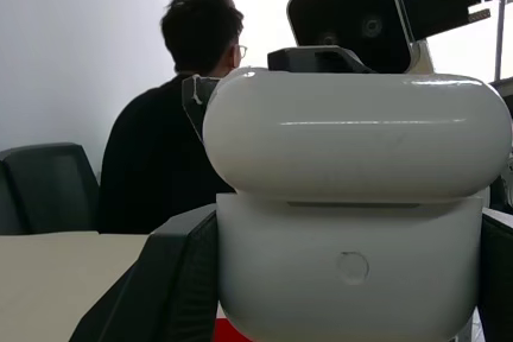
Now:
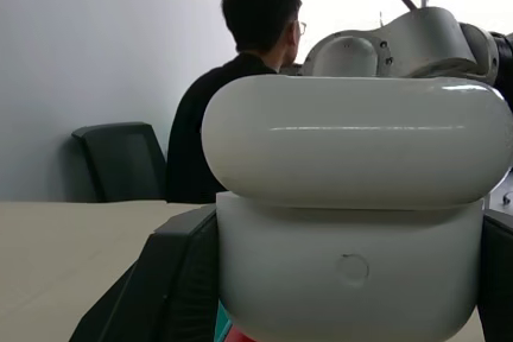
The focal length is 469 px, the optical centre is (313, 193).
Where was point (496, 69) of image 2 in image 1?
hidden
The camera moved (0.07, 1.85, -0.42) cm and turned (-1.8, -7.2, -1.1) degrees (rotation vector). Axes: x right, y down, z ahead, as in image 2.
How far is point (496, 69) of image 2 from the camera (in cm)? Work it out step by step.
Match in image 1: hidden, so can't triangulate
Estimated depth: about 31.4 cm
